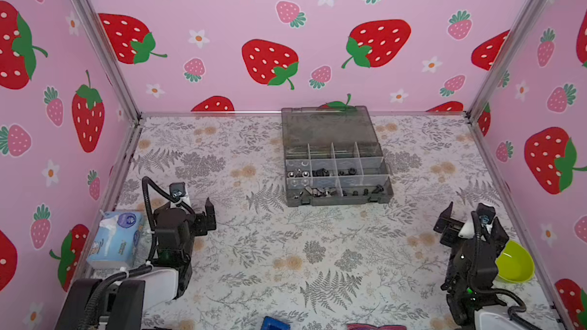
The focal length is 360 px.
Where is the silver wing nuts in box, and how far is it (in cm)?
(317, 191), 102.3 cm
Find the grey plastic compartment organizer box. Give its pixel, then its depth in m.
(335, 155), 1.152 m
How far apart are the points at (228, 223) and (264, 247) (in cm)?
12.4
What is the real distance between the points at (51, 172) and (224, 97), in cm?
56.5
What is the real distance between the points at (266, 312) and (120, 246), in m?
0.39
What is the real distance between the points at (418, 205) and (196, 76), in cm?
79.0
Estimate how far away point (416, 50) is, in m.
1.08
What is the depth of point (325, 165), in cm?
108.2
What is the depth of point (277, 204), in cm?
101.6
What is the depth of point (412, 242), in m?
0.94
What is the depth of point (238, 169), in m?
1.09
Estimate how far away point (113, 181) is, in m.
1.11
